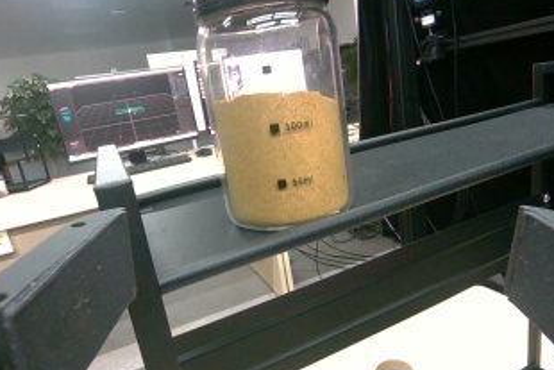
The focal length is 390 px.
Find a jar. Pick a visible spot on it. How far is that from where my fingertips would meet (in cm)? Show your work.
Where the fingertips would meet: pixel (318, 215), depth ~ 11.4 cm
Jar: pixel (265, 40), depth ~ 13.5 cm
Ahead = object depth - fingertip depth = 13.5 - 11.4 = 2.1 cm
Right of the fingertips ~ -1.7 cm
Down from the fingertips ~ -6.0 cm
Distance = sqrt(ahead**2 + right**2 + down**2) = sqrt(2.1**2 + (-1.7)**2 + (-6.0)**2) = 6.6 cm
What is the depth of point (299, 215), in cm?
14.9
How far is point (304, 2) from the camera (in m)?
0.137
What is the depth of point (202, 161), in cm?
177.3
